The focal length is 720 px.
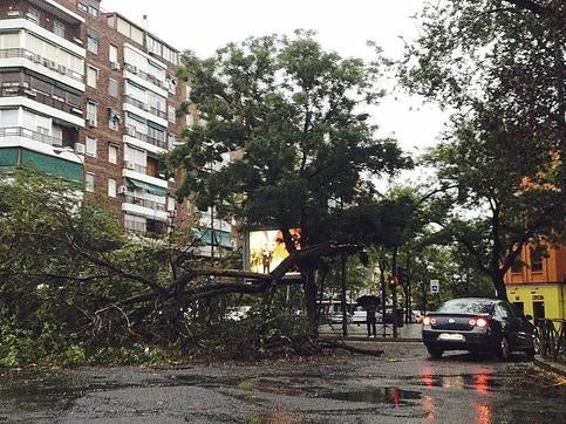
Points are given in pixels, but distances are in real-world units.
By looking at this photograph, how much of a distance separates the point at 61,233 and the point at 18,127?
2996 centimetres

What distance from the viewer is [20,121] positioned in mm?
44697

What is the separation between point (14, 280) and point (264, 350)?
20.0 feet

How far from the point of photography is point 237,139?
28760 mm

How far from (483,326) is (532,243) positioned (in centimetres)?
2100

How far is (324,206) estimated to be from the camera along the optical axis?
90.2 feet

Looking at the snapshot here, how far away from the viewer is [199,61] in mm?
29299

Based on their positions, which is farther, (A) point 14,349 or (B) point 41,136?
(B) point 41,136

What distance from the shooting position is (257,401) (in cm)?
965

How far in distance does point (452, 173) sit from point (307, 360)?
19.5 m

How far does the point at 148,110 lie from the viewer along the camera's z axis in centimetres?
6117

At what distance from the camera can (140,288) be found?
17.9 meters

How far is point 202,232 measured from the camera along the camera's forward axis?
71.1 feet

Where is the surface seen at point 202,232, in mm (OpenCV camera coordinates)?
(-2428, 616, 21680)

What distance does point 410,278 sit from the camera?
190 feet

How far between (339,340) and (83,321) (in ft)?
22.4

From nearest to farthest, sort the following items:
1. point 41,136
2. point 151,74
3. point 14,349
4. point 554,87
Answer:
point 554,87
point 14,349
point 41,136
point 151,74

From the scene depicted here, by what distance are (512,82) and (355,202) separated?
16.9m

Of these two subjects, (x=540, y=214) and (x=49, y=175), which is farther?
(x=49, y=175)

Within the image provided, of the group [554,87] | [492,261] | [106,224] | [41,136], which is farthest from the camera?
[41,136]

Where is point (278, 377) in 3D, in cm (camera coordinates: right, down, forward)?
(-8, 293, 1278)

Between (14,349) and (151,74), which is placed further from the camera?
(151,74)

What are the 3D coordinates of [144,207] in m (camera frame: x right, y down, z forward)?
(-11.30, -0.33, 58.89)
